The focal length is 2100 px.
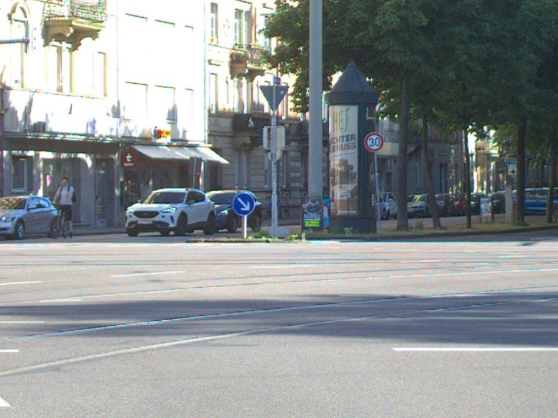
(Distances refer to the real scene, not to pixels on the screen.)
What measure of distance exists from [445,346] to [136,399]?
4754mm

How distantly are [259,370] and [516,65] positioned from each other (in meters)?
54.7

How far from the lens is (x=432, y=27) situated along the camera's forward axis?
68.5 metres

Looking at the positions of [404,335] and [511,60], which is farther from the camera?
[511,60]

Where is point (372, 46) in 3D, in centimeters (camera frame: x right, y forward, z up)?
(323, 7210, 556)

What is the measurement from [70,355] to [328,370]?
2.19m

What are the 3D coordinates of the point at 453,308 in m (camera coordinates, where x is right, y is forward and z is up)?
(1.79, 21.58, -1.03)

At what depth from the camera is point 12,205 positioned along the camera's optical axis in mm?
67056

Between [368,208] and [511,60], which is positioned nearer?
[368,208]

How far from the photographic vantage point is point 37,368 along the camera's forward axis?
15.1 meters

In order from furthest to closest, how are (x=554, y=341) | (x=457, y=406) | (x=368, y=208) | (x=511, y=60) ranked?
(x=511, y=60) → (x=368, y=208) → (x=554, y=341) → (x=457, y=406)

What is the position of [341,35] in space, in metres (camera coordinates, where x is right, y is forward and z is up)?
(2.04, 68.91, 5.70)

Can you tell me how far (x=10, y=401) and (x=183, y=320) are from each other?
270 inches

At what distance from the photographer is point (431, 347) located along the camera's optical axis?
56.5 feet

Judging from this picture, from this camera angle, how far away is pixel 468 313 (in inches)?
822

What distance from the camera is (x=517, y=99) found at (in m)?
79.5

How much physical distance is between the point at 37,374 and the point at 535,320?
6.56m

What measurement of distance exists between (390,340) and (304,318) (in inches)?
97.4

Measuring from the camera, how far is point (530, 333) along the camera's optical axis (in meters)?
18.6

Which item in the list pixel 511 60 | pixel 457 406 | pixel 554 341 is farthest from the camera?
pixel 511 60

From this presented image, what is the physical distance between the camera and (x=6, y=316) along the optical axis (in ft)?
66.7

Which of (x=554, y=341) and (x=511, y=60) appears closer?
(x=554, y=341)

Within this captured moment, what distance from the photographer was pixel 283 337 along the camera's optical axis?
18.0m
